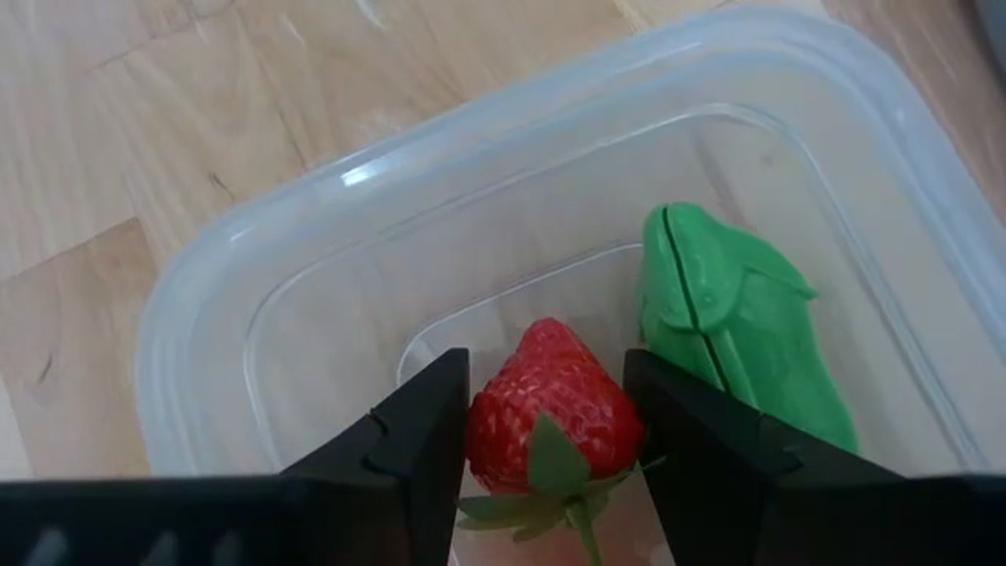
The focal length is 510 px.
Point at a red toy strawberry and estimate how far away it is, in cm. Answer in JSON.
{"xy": [554, 433], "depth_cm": 8.4}
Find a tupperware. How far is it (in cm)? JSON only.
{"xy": [459, 235], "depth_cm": 13.0}
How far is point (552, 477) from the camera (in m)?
0.084
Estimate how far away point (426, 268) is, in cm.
13.0
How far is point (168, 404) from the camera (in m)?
0.131
